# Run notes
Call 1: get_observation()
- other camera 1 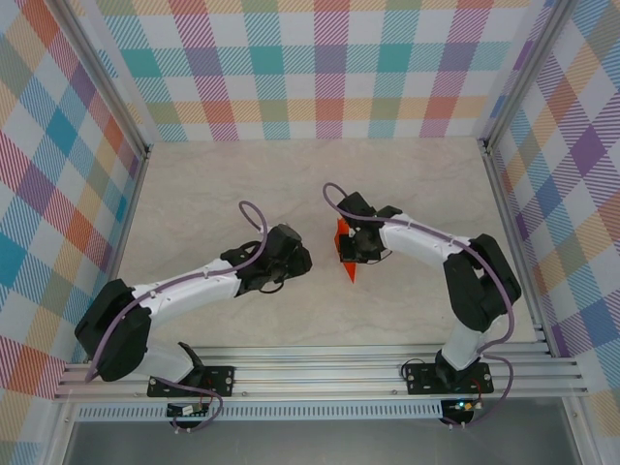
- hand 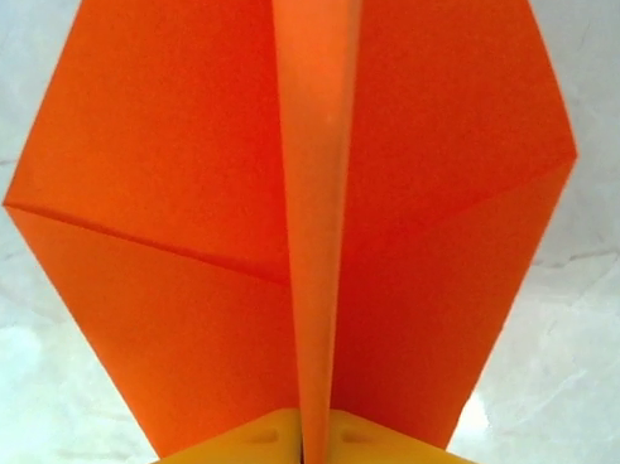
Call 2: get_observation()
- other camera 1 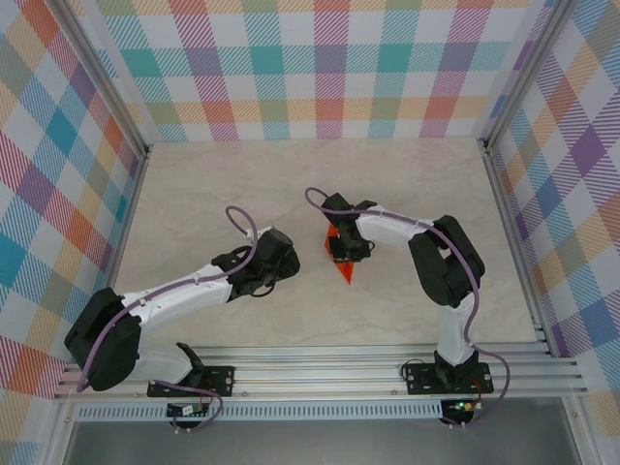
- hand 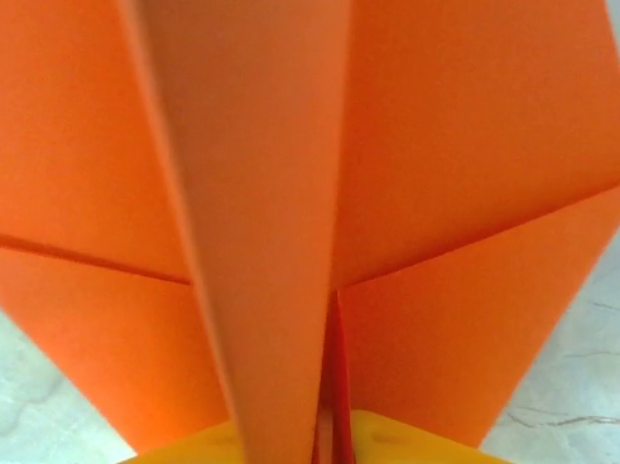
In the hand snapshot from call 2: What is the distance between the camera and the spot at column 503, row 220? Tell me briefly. Close to 3.0 in.
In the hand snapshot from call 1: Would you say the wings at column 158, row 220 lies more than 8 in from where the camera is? No.
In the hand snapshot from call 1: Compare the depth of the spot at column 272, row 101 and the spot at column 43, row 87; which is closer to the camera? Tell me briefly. Should be the spot at column 272, row 101.
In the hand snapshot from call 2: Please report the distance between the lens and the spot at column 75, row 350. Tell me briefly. About 3.3 in.
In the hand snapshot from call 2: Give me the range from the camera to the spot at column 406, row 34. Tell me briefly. Estimated at 2.7 in.
